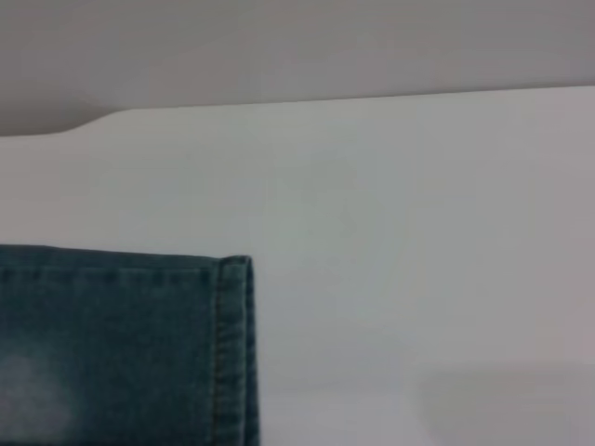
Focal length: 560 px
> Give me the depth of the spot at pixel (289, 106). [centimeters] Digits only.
44.4
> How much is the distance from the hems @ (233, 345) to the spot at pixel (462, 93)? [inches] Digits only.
10.8
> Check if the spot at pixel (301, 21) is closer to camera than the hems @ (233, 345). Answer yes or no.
No.
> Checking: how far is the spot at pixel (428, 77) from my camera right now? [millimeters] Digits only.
433
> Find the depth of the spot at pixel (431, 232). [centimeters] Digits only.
35.9
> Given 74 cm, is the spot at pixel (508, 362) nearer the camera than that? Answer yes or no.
Yes.
